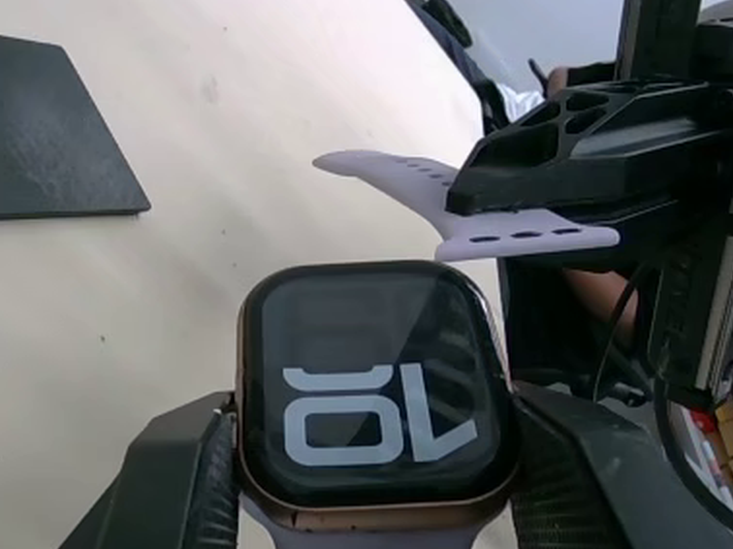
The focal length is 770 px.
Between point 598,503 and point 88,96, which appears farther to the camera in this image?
point 88,96

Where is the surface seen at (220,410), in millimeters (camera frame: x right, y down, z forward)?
(-19, 17, 96)

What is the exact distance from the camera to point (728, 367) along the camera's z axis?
18.3cm

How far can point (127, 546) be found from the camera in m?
0.064

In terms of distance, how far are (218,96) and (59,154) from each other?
116 mm

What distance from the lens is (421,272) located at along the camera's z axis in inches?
4.29

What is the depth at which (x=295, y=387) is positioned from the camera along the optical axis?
0.310 feet

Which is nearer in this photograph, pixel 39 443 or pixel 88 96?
pixel 39 443

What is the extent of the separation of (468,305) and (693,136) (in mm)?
77

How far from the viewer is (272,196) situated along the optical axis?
1.008 feet

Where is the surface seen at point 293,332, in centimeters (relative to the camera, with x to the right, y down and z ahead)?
(-1.0, 0.8, 10.0)

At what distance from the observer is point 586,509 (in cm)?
7.2

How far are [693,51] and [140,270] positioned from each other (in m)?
0.149

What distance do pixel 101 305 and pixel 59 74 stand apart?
0.272ft

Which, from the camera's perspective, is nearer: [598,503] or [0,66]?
[598,503]

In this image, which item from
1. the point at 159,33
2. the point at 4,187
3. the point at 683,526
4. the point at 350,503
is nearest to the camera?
the point at 683,526

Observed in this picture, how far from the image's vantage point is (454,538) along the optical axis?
0.091 m

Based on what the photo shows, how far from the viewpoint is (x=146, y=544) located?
6.4 cm

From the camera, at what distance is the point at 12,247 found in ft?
0.601

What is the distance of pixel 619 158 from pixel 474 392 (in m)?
0.065

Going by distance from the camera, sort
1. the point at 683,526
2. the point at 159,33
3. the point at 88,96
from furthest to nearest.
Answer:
the point at 159,33, the point at 88,96, the point at 683,526

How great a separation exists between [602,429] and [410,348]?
0.028 metres

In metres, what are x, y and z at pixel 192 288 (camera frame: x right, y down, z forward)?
(-0.054, 0.004, 0.232)
